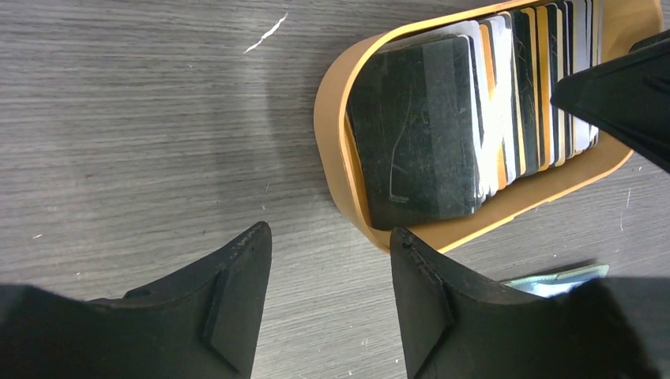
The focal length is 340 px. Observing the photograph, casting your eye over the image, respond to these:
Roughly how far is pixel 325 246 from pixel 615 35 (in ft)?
0.65

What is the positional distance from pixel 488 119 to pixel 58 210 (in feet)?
0.63

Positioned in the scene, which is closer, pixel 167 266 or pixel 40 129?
pixel 40 129

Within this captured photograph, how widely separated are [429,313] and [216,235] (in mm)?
113

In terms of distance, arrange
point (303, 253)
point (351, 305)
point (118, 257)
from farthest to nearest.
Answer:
point (351, 305), point (303, 253), point (118, 257)

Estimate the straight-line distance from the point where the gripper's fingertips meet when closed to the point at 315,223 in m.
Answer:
0.03

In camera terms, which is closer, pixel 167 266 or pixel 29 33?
pixel 29 33

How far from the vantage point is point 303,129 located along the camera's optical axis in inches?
6.57

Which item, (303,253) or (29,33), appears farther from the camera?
(303,253)

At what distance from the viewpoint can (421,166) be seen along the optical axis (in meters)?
0.16

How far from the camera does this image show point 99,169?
140 millimetres

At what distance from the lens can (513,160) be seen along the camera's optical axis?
180mm

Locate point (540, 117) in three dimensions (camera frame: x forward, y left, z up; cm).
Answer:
(18.0, -10.9, 4.0)

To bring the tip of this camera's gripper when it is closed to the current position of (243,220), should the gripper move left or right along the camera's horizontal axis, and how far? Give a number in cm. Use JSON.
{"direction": "left", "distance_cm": 4.2}

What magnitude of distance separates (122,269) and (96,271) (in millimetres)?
10

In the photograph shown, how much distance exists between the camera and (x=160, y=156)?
5.79 inches

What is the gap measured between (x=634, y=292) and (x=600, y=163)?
20.4 centimetres

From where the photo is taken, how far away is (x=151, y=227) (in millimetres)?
153

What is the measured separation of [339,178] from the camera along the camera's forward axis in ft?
0.47

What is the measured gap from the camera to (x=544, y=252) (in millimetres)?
258

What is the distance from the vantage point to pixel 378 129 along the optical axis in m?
0.16

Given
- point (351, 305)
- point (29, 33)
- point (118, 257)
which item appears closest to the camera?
point (29, 33)

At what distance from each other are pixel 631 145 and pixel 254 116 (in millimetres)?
158

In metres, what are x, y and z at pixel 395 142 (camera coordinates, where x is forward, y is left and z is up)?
(0.160, -0.028, 0.023)

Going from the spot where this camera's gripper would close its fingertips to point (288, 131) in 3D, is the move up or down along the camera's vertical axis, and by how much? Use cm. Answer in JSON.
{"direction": "up", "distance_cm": 4.7}

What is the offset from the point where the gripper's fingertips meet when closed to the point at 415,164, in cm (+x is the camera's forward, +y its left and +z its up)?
(1.3, -4.1, 3.1)

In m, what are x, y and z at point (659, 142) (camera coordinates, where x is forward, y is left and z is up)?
(0.128, -0.123, 0.019)
